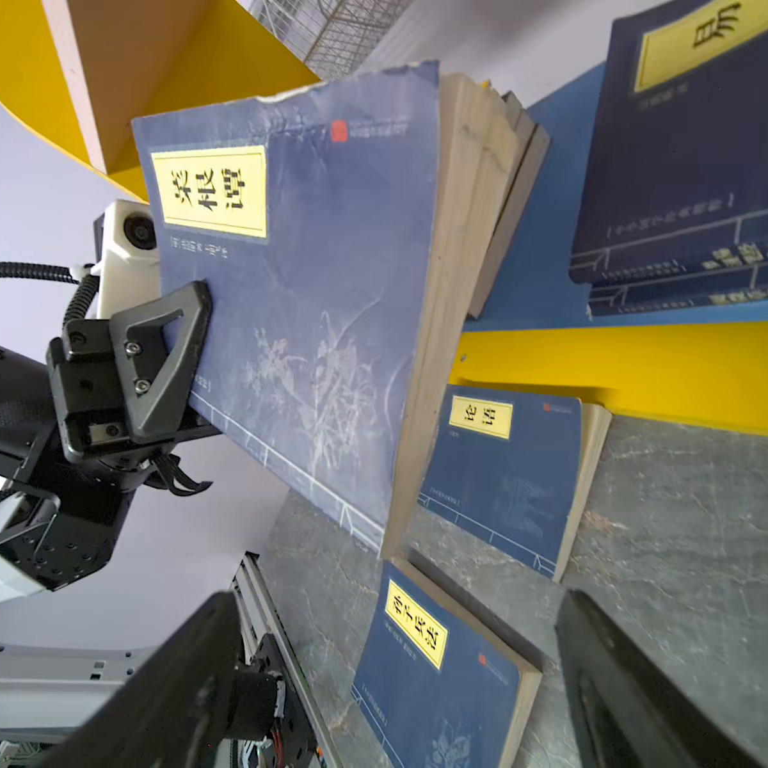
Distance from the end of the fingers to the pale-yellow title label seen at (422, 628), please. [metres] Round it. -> I estimate 0.34 m.
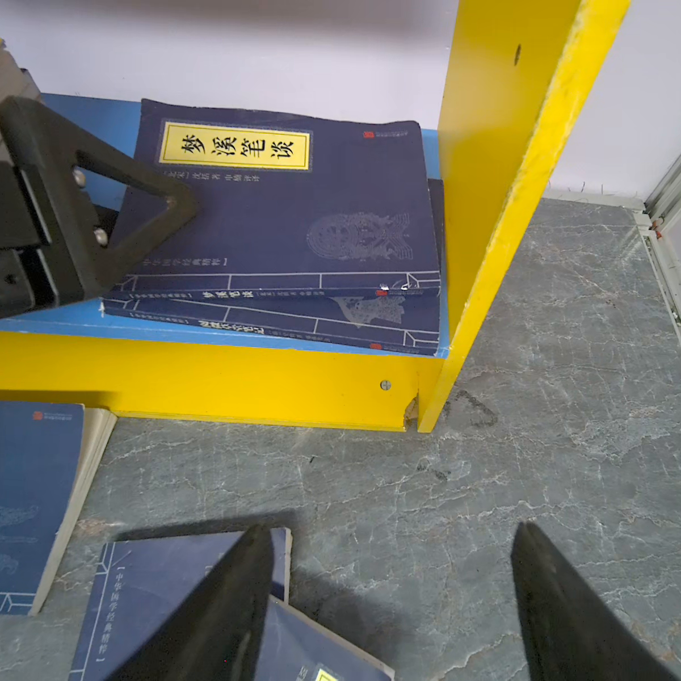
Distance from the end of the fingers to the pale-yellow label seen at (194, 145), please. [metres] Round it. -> I estimate 0.25 m.
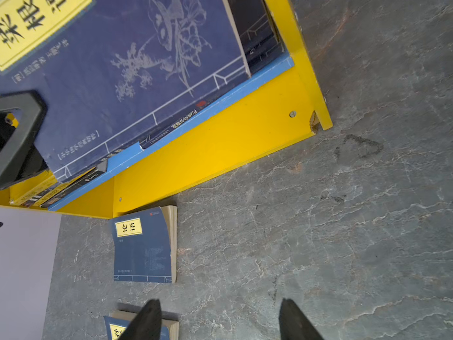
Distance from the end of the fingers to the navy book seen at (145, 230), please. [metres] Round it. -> I estimate 0.37 m.
